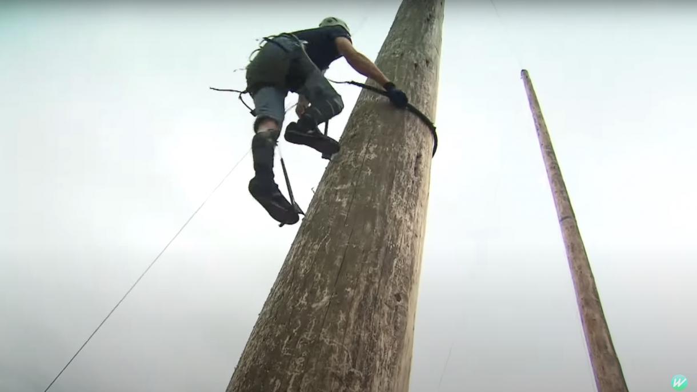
| breadth of the dark t-shirt at (322, 44) | 1.4 feet |
| nearer item, the dark t-shirt at (322, 44) vs the pole strap around pole at (408, 108) | the pole strap around pole |
